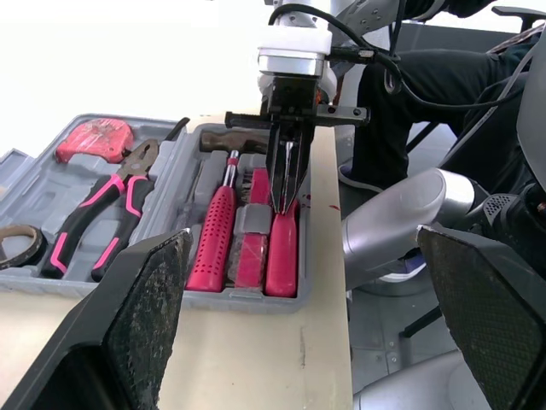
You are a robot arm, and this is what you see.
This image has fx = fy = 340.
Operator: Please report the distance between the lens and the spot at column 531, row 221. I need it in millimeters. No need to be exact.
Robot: 276 mm.
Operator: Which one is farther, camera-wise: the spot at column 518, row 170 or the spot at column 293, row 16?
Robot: The spot at column 518, row 170.
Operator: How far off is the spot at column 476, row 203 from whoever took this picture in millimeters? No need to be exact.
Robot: 364 mm.
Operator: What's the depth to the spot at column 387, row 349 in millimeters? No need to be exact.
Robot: 891 mm.
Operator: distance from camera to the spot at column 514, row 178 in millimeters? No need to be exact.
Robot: 659 mm.
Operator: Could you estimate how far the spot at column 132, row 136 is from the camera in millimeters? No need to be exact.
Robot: 334 mm.
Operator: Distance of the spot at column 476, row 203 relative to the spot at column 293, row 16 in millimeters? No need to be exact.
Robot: 274 mm.
